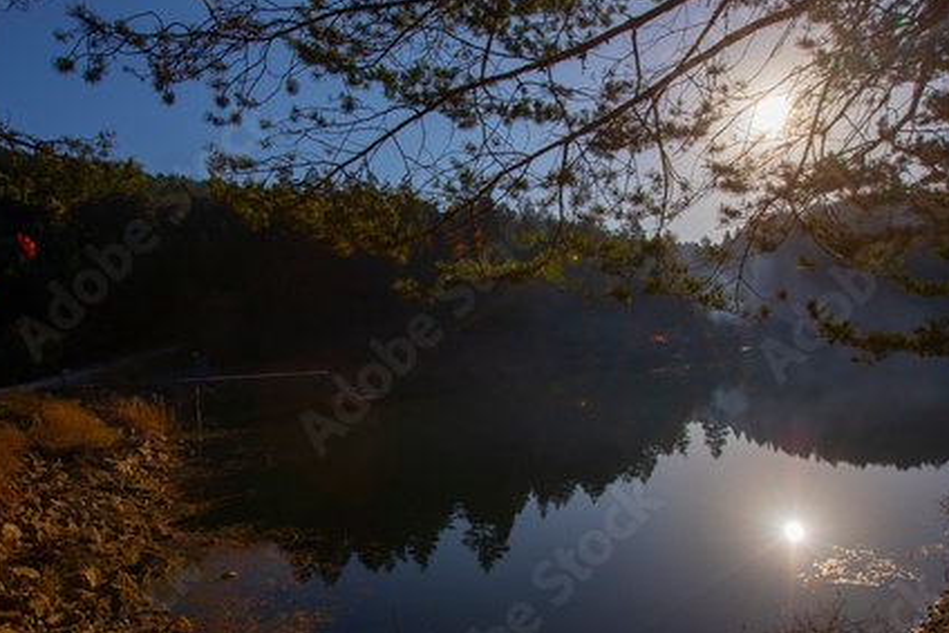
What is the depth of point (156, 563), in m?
6.645
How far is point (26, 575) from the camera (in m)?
5.004
